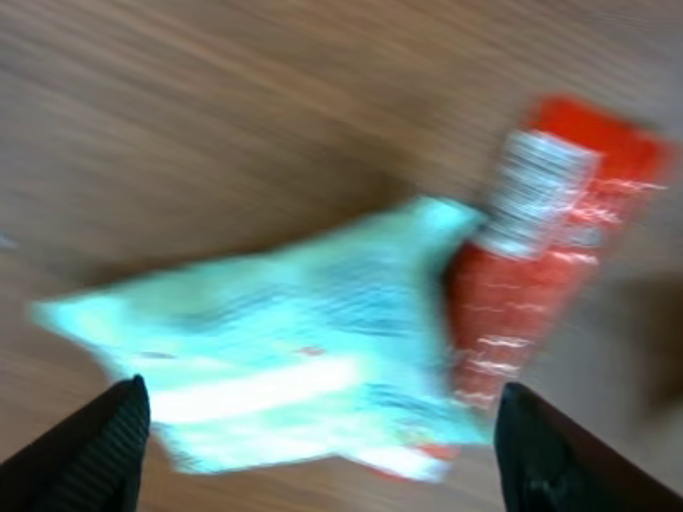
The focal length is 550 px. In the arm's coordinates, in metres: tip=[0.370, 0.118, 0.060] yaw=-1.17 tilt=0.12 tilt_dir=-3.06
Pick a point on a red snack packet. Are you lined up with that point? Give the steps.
Red snack packet: pixel (586, 160)
Going straight down, the gripper lands at: (332, 200)
Offset right in the image ≈ 0.067 m
Offset up in the image ≈ 0.016 m
Image right, in the arm's axes = (cos(yaw), sin(yaw)) = (cos(-1.17), sin(-1.17)) = (0.390, -0.921)
Image up, in the arm's axes = (-sin(yaw), cos(yaw)) = (0.921, 0.390)
Move = offset right · image right + offset up · image up = 0.067 · (0.390, -0.921) + 0.016 · (0.921, 0.390) = (0.041, -0.055) m
Goal = tip + move = (0.370, 0.118) + (0.041, -0.055) = (0.411, 0.063) m
Distance to move = √(0.041² + (-0.055)²) = 0.069 m
Lined up (within 0.02 m)? 0.069 ≥ 0.02, so no
